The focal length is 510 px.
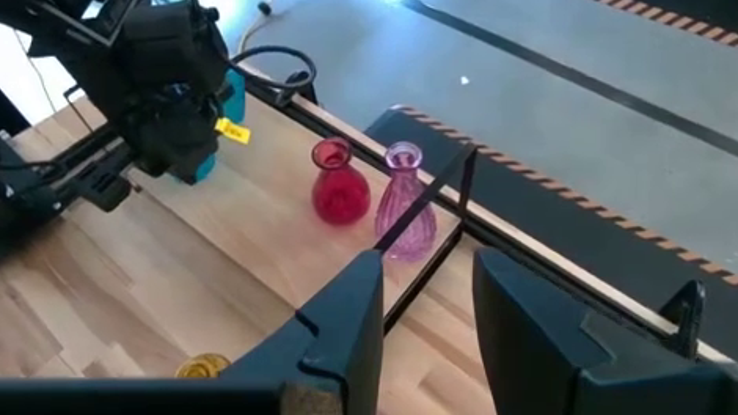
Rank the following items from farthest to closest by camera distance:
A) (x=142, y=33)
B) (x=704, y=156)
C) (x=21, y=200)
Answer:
(x=704, y=156) → (x=21, y=200) → (x=142, y=33)

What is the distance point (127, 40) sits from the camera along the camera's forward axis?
1.311ft

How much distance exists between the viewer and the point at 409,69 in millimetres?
2081

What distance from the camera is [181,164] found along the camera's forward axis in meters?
0.50

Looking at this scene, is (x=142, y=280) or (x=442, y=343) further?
(x=142, y=280)

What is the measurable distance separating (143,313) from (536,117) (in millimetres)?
1620

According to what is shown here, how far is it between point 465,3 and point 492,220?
195.8 centimetres

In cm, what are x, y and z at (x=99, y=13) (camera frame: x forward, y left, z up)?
(39.3, 20.9, 15.1)

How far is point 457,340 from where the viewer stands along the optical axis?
0.56 metres

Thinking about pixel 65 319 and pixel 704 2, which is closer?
pixel 65 319

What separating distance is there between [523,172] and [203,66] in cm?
146.1

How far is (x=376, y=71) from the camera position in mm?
2090

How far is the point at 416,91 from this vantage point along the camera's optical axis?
6.577ft

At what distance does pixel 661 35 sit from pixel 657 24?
7.4cm

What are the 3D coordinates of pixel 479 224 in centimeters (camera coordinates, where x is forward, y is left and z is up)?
(62.4, -13.6, -2.0)

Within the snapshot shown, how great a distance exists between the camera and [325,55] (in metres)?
2.17

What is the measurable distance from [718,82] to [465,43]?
994mm

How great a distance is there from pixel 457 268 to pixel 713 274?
4.079 feet

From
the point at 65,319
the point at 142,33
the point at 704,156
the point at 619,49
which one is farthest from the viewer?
the point at 619,49

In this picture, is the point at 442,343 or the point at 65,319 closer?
the point at 442,343

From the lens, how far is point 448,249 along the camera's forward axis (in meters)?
0.62

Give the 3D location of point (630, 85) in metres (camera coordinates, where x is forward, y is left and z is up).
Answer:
(1.931, -1.019, 0.474)

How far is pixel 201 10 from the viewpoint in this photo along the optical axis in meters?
0.42
